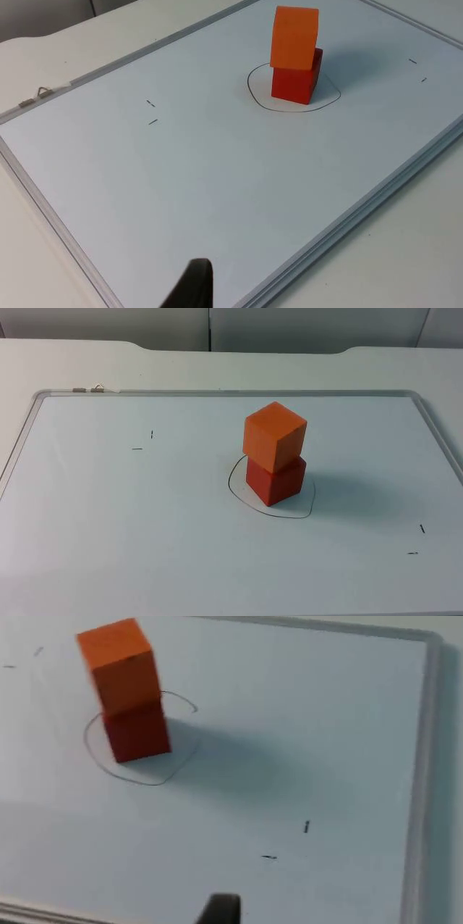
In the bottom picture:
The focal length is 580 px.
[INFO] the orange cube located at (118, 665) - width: 1.9 inches
